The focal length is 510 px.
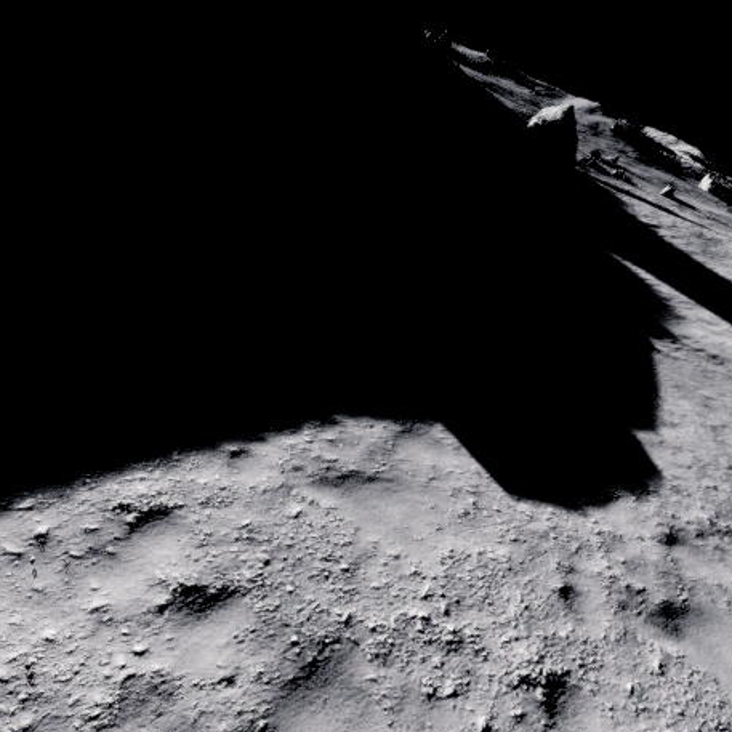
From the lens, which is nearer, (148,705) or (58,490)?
(148,705)

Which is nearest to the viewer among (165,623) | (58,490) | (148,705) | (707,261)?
(148,705)

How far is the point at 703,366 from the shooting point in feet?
48.5

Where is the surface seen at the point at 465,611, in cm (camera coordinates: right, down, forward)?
(100, 249, 488)

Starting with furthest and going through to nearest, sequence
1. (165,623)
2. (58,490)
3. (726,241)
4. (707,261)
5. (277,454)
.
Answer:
1. (726,241)
2. (707,261)
3. (277,454)
4. (58,490)
5. (165,623)

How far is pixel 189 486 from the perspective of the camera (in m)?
5.39

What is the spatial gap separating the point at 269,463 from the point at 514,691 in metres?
3.52

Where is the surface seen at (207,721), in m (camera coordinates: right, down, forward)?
(-1.13, 2.56, 3.43)

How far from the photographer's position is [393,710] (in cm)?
382

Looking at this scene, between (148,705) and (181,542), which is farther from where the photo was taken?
(181,542)

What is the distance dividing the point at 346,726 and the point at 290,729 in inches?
16.9

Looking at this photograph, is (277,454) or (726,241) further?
(726,241)

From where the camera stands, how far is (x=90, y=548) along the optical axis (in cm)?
443

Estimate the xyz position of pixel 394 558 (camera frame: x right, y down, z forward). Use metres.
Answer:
(0.31, 2.08, 5.26)

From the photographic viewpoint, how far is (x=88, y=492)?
4.97m

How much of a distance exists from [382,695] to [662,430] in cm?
883

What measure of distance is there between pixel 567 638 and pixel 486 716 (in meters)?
1.44

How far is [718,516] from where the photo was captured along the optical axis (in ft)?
26.1

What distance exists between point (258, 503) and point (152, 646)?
6.00 ft

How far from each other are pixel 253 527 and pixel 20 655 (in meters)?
2.11

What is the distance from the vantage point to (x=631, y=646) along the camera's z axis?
5064 millimetres

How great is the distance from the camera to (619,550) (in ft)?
21.2

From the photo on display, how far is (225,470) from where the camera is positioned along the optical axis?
5.76 meters
